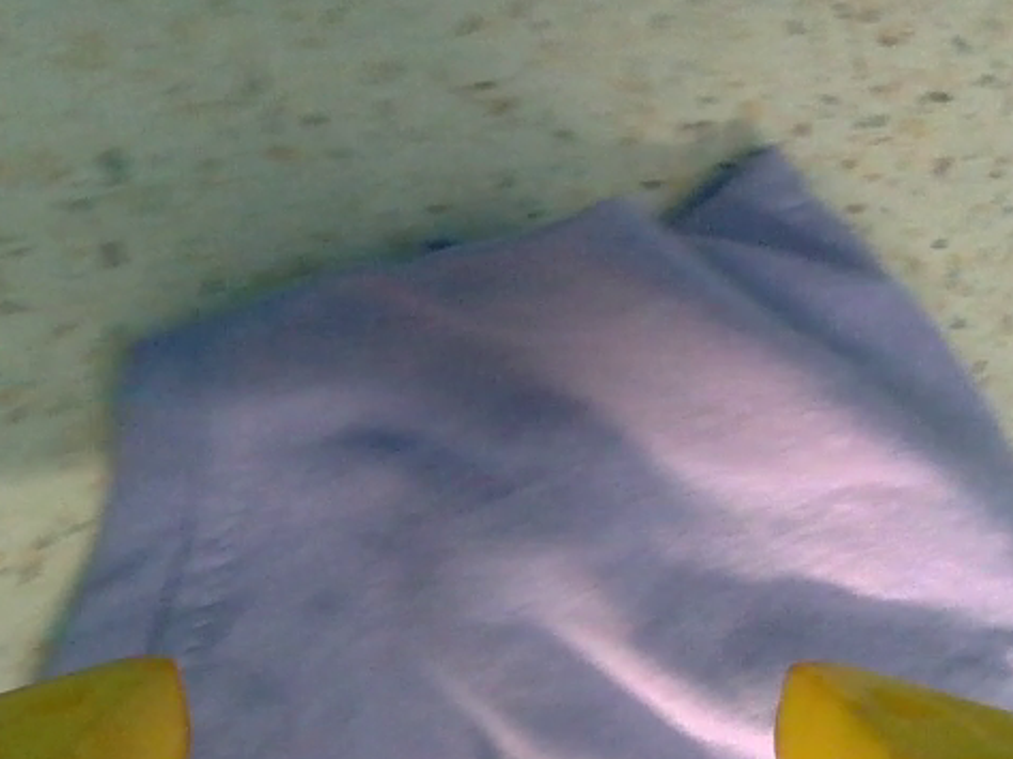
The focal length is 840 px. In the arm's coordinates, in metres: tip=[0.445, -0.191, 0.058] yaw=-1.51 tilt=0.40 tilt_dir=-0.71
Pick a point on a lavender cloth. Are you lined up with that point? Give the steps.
Lavender cloth: at (484, 531)
Going straight down, the gripper lands at: (405, 565)
Error right in the picture ≈ 0.012 m
Error up in the picture ≈ 0.005 m
Picture right, in the arm's axes = (cos(yaw), sin(yaw)) = (cos(-1.51), sin(-1.51)) = (0.061, -0.998)
Picture up, in the arm's axes = (-sin(yaw), cos(yaw)) = (0.998, 0.061)
Move = error right * picture right + error up * picture up = 0.012 * (0.061, -0.998) + 0.005 * (0.998, 0.061) = (0.006, -0.012) m
Goal = tip + move = (0.445, -0.191) + (0.006, -0.012) = (0.451, -0.203) m
Distance to move = sqrt(0.006^2 + (-0.012)^2) = 0.013 m
Lined up (within 0.02 m)? 0.013 < 0.02, so yes
